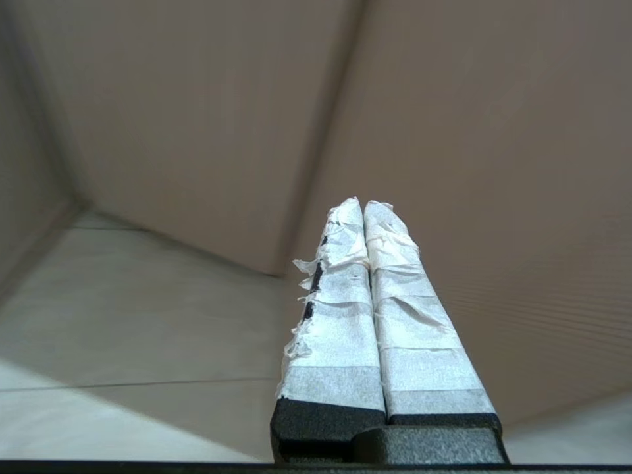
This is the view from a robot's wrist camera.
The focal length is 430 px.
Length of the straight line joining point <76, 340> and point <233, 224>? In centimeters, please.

35.3 centimeters

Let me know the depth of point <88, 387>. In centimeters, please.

73.8 centimeters

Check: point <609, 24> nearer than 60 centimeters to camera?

yes

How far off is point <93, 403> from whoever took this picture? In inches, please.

28.6 inches

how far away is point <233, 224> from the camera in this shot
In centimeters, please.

77.5 centimeters

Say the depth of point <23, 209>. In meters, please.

0.768 meters

